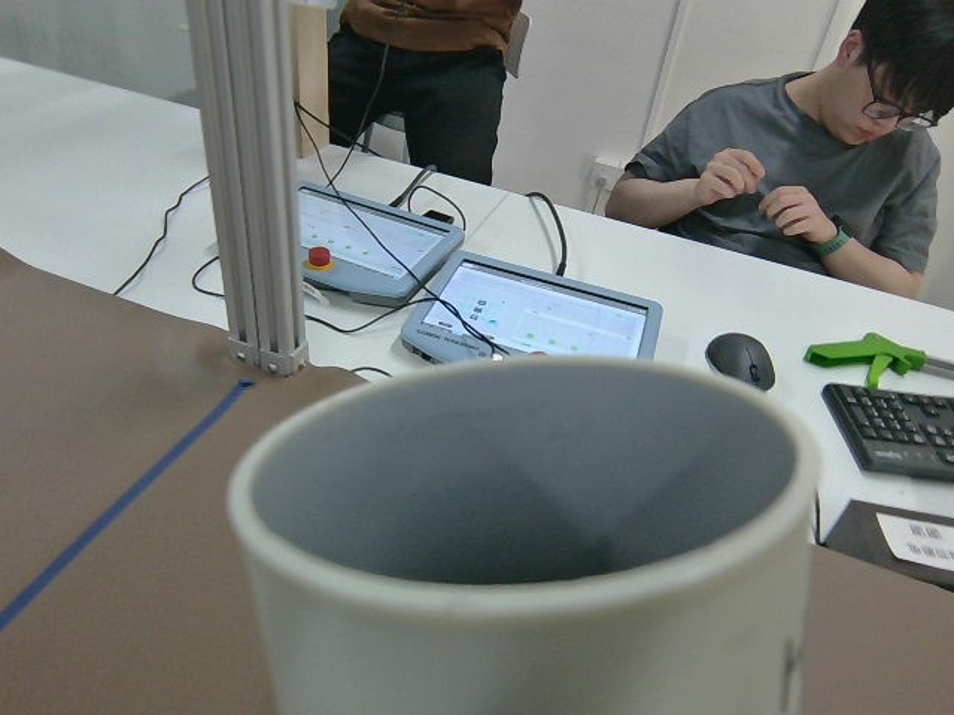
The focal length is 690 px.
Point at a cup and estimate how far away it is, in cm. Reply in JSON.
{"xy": [522, 535], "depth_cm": 14.6}
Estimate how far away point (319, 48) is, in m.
1.191
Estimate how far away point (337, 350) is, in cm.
82.1
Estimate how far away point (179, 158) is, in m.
1.188
